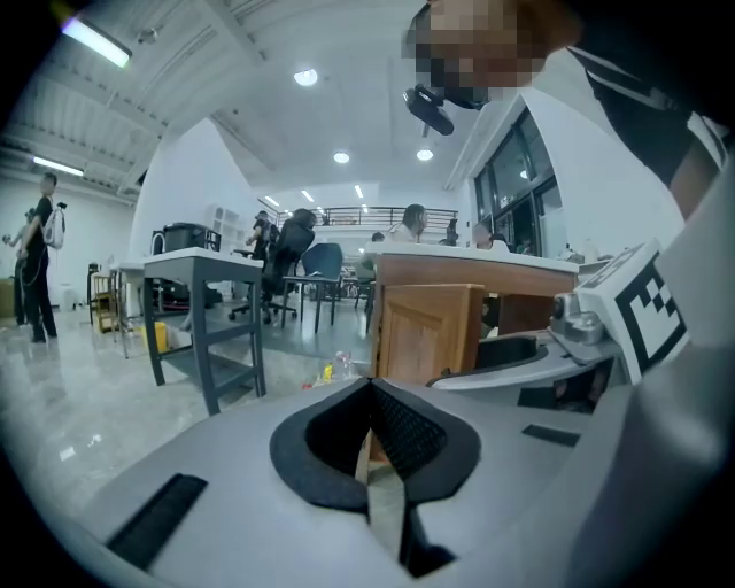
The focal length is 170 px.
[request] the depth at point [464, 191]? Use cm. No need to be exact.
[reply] 479
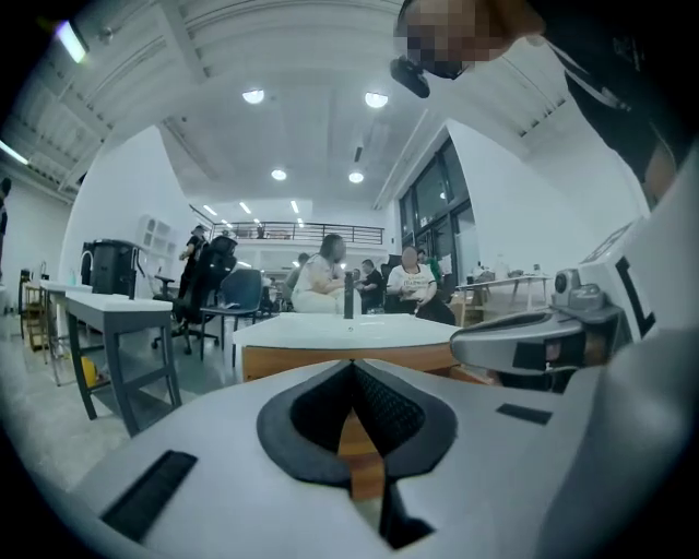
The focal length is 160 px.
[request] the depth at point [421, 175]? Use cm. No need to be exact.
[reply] 432
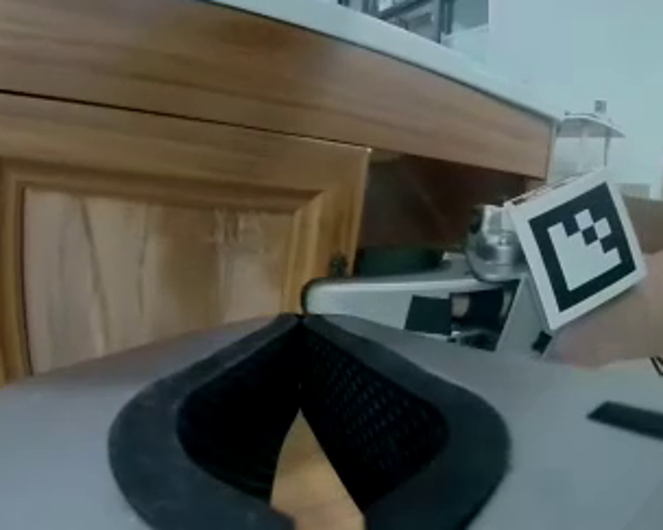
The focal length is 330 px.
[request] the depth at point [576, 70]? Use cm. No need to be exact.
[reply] 184
